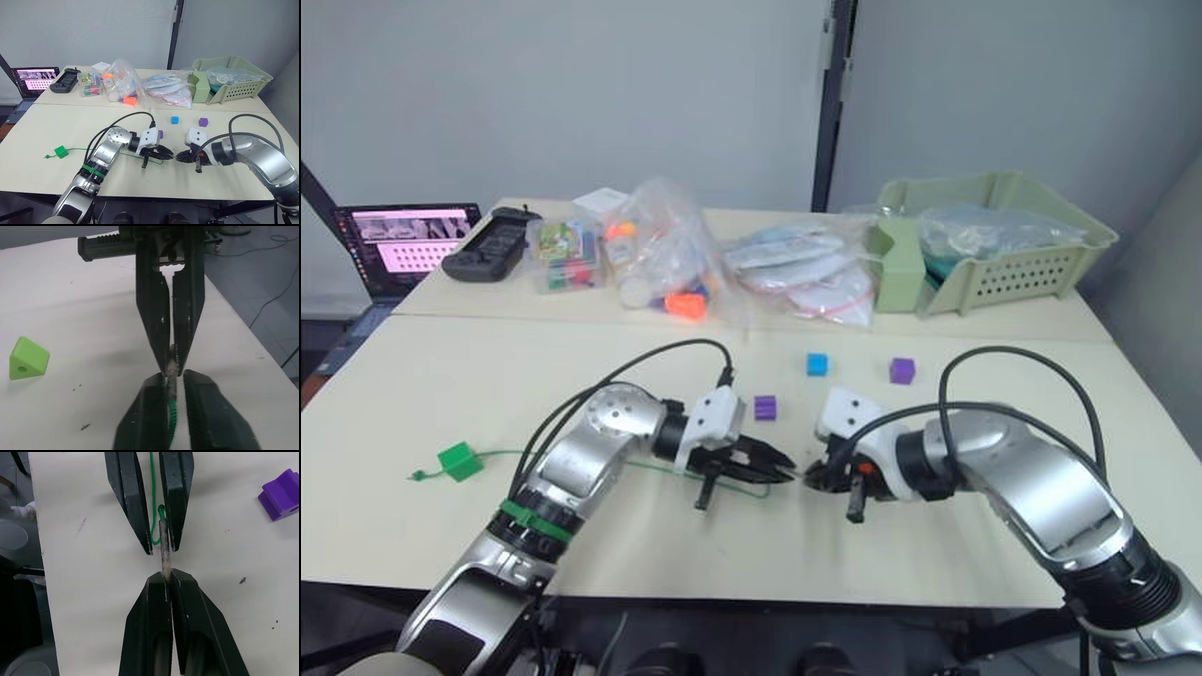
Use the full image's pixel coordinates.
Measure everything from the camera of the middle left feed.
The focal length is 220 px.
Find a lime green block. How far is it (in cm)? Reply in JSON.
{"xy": [28, 358], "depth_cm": 19.5}
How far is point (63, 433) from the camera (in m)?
0.159
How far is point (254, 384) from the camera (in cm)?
17.3
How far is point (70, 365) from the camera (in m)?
0.210
